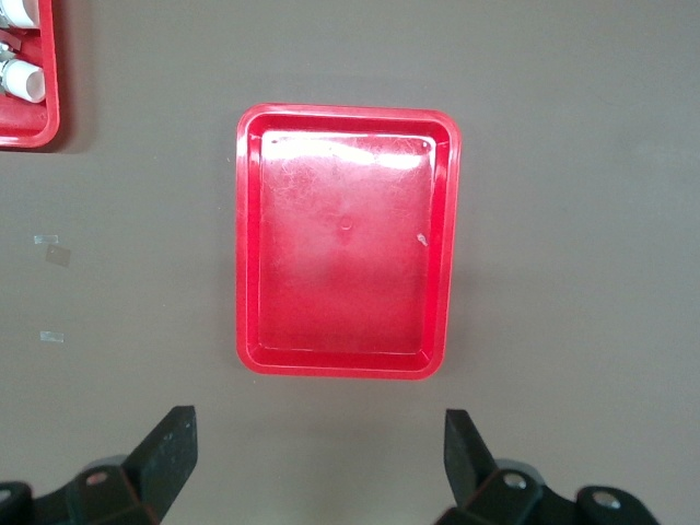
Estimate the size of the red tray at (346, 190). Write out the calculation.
Physical size ≈ 32.9 cm
Edge pixels: (339, 375), (350, 107)
Size in the image = √((350 − 339)² + (375 − 107)²) = 268 px
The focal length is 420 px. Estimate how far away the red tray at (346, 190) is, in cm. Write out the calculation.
Depth = focal length × physical size / size in the image = 420 × 32.9 / 268 = 51.6 cm
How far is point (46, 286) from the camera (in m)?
0.55
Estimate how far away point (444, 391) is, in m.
0.58
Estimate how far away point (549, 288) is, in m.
0.55
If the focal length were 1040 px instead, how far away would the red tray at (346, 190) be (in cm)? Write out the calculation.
Depth = focal length × physical size / size in the image = 1040 × 32.9 / 268 = 127.7 cm
